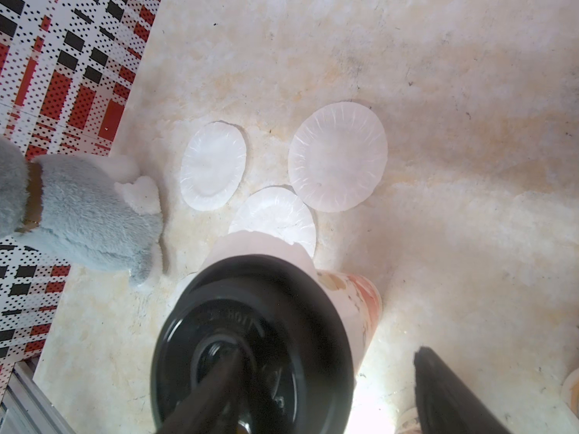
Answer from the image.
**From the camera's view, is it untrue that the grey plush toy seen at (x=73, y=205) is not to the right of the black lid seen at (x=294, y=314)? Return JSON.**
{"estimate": "no"}

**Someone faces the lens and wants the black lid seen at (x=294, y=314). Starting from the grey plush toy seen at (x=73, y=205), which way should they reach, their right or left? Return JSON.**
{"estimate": "left"}

